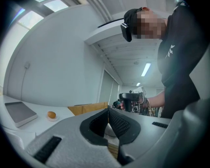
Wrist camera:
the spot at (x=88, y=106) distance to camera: 1.35 metres.
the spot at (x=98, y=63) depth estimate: 1.79 metres.
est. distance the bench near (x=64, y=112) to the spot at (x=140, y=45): 2.41 metres.
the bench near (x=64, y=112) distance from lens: 0.51 metres.
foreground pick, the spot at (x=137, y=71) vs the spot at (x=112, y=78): The spot at (x=137, y=71).
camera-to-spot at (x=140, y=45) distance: 1.11 metres.
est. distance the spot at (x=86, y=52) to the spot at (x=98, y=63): 0.63 metres.
